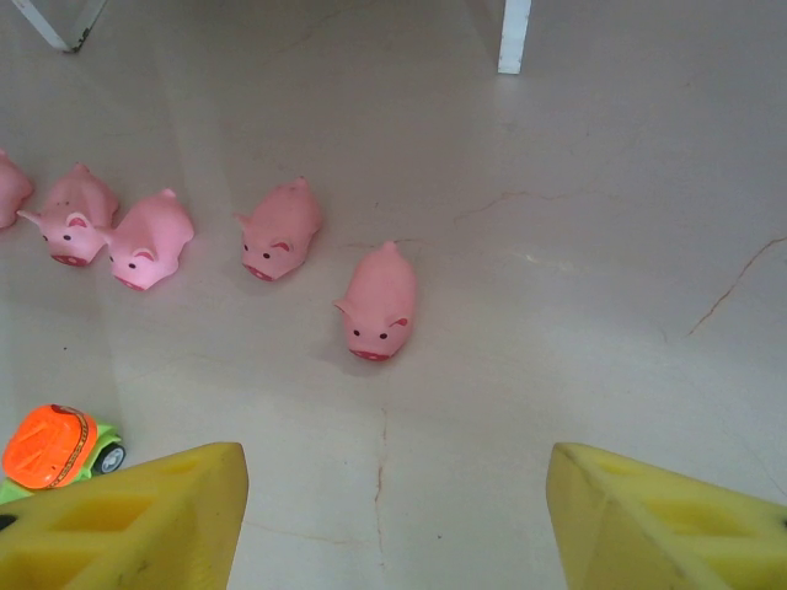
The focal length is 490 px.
A horizontal scan of the image sees the orange drum before the pink pig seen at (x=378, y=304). At which edge, right or left, does the scan finish?
=> right
Drawing a vertical divider line midway between the orange drum and the pink pig, which side of it is the pink pig on, right or left?
=> right
Scanning upward from the bottom edge of the image, which of the orange drum or the pink pig do you hit last?
=> the pink pig
Rotating the picture 90 degrees counterclockwise, which would sit farther left, the orange drum or the pink pig?
=> the pink pig
